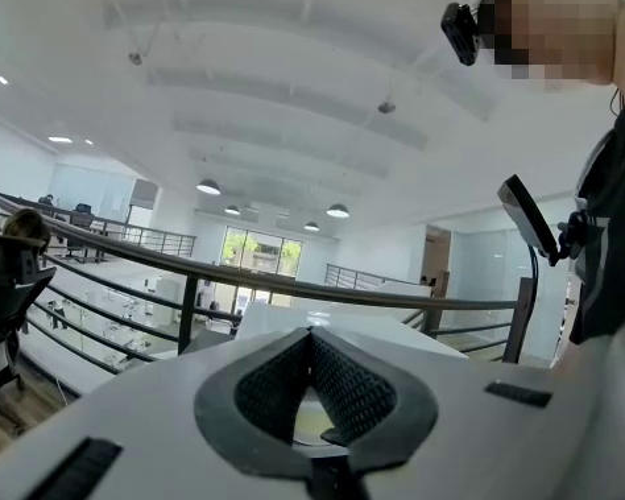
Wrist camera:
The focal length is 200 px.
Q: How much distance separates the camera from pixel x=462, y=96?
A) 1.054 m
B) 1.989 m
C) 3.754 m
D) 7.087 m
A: B) 1.989 m
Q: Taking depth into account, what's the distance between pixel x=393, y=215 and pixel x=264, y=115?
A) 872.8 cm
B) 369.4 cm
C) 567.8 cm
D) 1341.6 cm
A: B) 369.4 cm
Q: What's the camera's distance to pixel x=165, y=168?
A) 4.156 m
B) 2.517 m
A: A) 4.156 m
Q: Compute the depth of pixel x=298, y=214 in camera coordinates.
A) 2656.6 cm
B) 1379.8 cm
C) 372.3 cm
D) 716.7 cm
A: D) 716.7 cm
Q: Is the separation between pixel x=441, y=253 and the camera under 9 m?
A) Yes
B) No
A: A) Yes
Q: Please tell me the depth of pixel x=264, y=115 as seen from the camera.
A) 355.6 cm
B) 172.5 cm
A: A) 355.6 cm
